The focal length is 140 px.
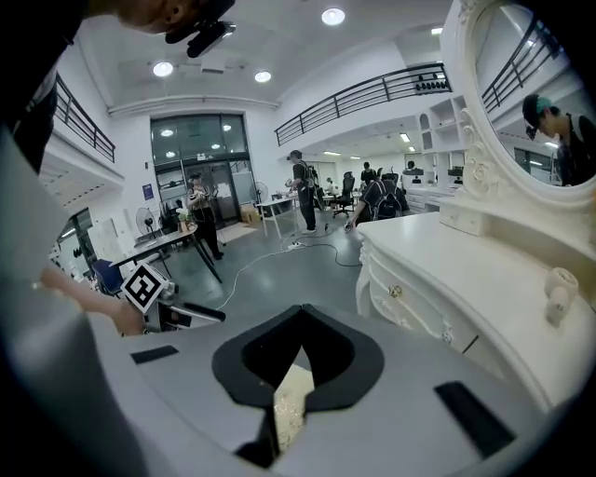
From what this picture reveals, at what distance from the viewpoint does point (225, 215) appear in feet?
15.04

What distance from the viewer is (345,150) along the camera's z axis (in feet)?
15.17

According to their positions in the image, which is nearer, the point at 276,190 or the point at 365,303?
the point at 365,303

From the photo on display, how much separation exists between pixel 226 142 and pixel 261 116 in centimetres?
172.7

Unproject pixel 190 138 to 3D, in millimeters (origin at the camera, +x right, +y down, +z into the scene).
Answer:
(-3588, -3177, 3276)

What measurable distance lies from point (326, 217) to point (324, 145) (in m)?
2.67

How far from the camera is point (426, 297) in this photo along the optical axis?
0.714 feet

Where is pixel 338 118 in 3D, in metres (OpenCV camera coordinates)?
(1.027, -3.364, 3.260)

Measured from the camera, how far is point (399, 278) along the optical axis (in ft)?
0.97

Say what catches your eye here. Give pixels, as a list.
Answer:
- table [466,270]

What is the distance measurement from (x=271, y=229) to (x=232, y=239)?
3.242 feet

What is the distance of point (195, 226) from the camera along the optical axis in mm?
1434

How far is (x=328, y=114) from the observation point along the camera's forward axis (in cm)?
343.0

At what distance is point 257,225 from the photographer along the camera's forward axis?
405.2 cm

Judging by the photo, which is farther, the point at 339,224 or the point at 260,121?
the point at 260,121

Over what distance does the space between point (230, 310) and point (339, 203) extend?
335.5cm

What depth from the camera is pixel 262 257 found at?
2.12m

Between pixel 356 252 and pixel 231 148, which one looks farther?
pixel 231 148
